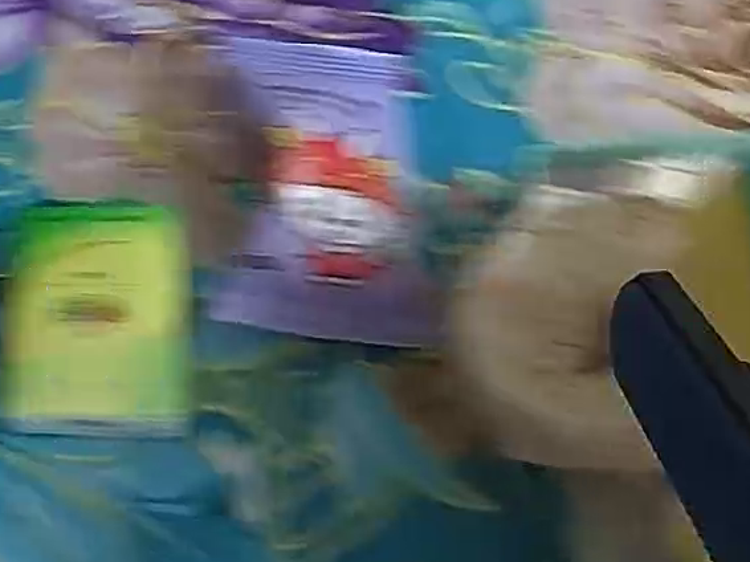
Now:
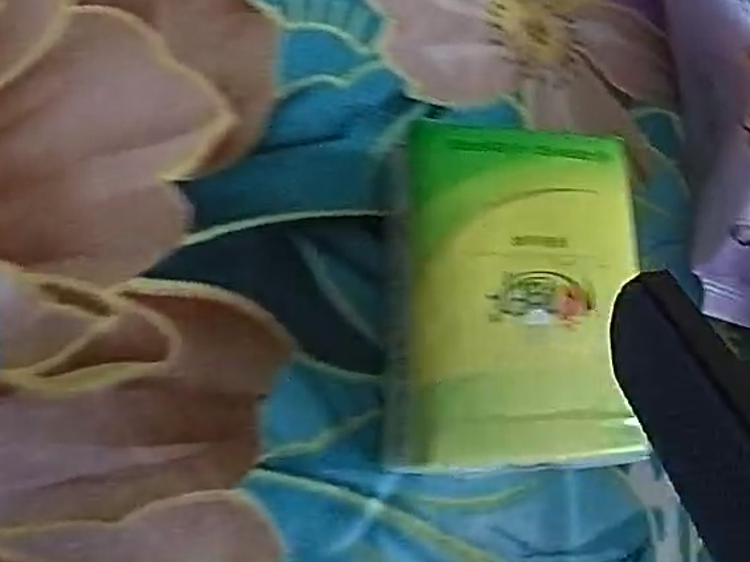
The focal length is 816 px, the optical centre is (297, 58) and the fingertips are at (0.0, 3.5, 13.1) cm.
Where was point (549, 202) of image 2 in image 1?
[95, 250]
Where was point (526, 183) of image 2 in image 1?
[84, 240]
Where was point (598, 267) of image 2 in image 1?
[131, 289]
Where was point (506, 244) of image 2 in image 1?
[64, 278]
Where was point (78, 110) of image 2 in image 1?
out of view
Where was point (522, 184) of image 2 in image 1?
[81, 241]
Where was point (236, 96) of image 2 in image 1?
out of view
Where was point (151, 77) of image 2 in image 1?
out of view
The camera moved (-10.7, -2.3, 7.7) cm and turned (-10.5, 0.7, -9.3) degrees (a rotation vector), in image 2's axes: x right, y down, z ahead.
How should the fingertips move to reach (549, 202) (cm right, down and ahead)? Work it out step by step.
In image 1: (95, 250)
Lens distortion: small
With the camera's turn undone = (95, 250) rotated by (10.5, -0.7, 9.3) degrees = (73, 63)
Disparity in x = 73 - 549 = -476 px
Pixels from centre = 73 - 297 = -224 px
Depth = (focal length * move right - pixels from centre * move ahead) / disparity = (816 * (-10.7) - (-224) * 7.7) / (-476) = (-8731.2 - (-1724.8)) / (-476) = -7006.4 / (-476) = 14.7 cm
Right of the camera: about 4.7 cm
Down from the camera: about 2.7 cm
Offset = (right, down, depth) - fingertips = (4.7, 2.7, 14.7) - (0.0, 3.5, 13.1) = (4.7, -0.8, 1.6) cm
Would the fingertips close on that exact spot? no
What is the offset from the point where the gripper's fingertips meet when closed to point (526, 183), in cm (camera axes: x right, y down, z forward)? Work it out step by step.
In image 1: (84, 240)
Lens distortion: small
With the camera's turn undone = (84, 240) rotated by (10.5, -0.7, 9.3) degrees = (63, 52)
Disparity in x = 63 - 526 = -463 px
Pixels from centre = 63 - 297 = -234 px
Depth = (focal length * move right - pixels from centre * move ahead) / disparity = (816 * (-10.7) - (-234) * 7.7) / (-463) = (-8731.2 - (-1801.8)) / (-463) = -6929.4 / (-463) = 15.0 cm
Right of the camera: about 4.4 cm
Down from the camera: about 2.4 cm
Offset = (right, down, depth) - fingertips = (4.4, 2.4, 15.0) - (0.0, 3.5, 13.1) = (4.4, -1.1, 1.9) cm
Would the fingertips close on that exact spot? no
